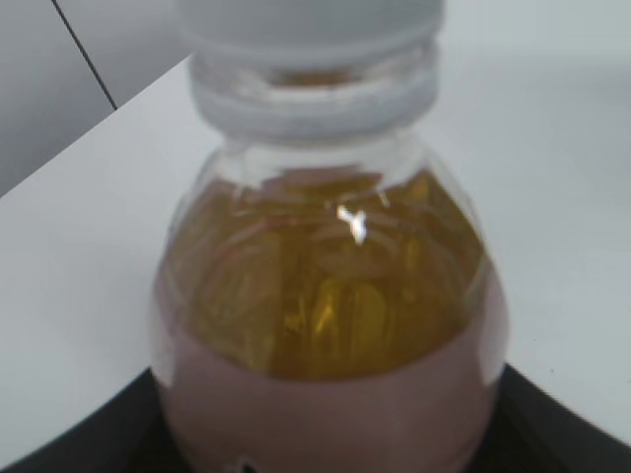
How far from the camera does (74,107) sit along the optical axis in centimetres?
54.9

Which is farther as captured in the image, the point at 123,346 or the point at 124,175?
the point at 124,175

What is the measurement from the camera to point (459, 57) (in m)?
0.444

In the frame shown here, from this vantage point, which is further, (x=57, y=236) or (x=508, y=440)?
(x=57, y=236)

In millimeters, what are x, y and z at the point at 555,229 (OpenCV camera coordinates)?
(143, 6, 291)

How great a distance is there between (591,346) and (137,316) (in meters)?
0.257

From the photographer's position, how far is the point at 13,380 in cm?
29.4

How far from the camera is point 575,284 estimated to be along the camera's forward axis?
26.4cm

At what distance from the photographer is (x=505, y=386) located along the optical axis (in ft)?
0.295

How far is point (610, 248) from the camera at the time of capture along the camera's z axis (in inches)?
10.81

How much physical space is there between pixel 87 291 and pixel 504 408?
0.314 m

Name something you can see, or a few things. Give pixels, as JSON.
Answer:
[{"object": "bottle", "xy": [326, 325]}]

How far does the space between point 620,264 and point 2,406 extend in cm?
35.8

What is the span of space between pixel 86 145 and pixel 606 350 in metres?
0.454

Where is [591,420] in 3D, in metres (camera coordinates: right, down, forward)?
(0.122, 0.089, 0.216)

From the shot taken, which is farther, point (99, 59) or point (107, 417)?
point (99, 59)

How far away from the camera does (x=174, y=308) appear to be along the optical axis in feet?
1.005

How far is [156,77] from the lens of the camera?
0.624 m
